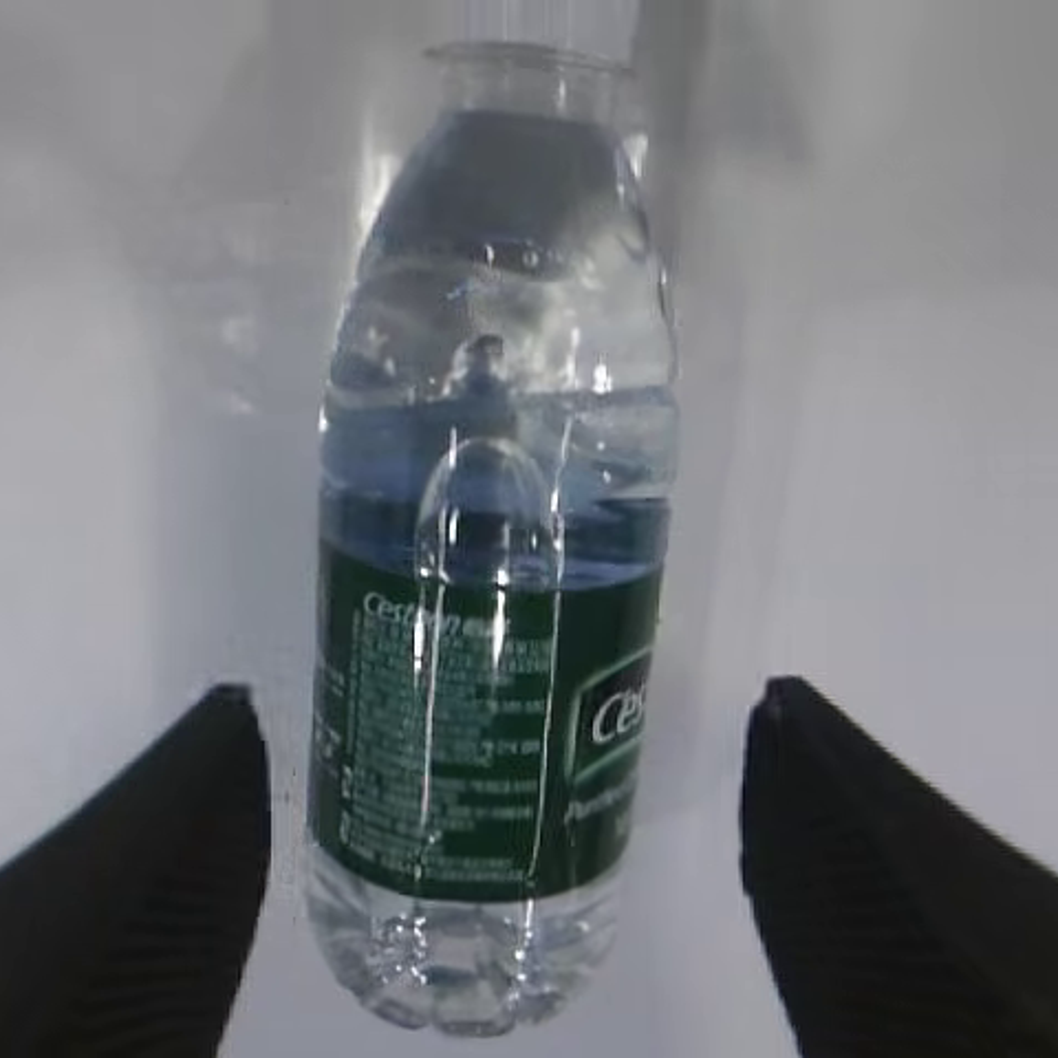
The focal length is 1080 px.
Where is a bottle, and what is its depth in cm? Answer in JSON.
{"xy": [501, 408], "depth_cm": 16.0}
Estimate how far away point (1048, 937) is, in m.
0.071
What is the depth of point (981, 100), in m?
0.194
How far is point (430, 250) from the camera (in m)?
0.160
